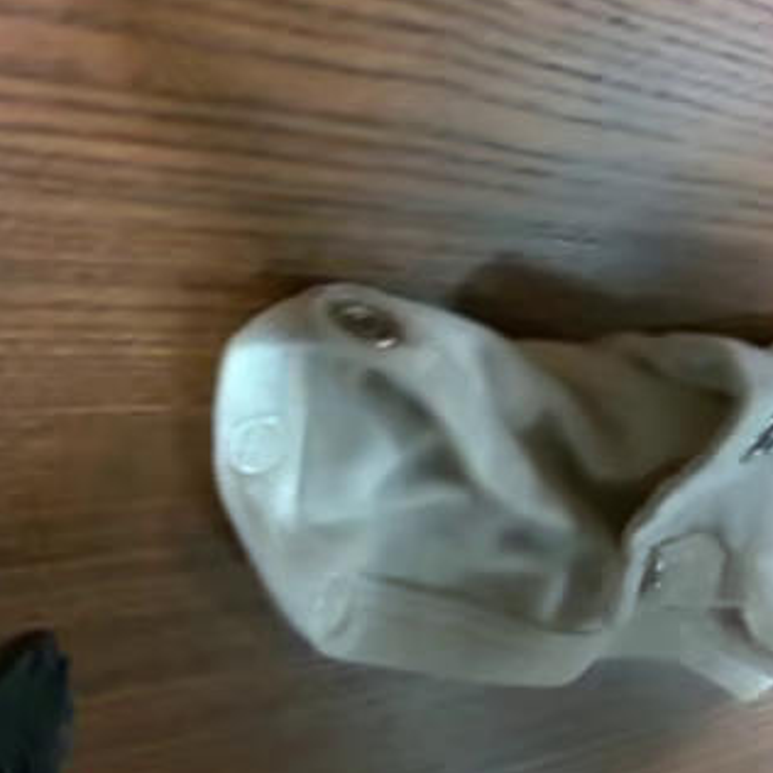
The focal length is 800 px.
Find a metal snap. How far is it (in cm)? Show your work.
Pixel: (360, 316)
Opposite edges: (329, 306), (403, 338)
Apparent size = √((403 - 329)² + (338 - 306)²) = 81 px
Physical size ≈ 1.1 cm
Distance = focal length · physical size / apparent size = 800 · 1.1 / 81 = 10.9 cm
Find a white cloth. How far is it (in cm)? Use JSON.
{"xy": [529, 507], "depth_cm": 13.0}
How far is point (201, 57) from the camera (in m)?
0.093
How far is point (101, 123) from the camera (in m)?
0.091
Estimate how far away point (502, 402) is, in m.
0.124
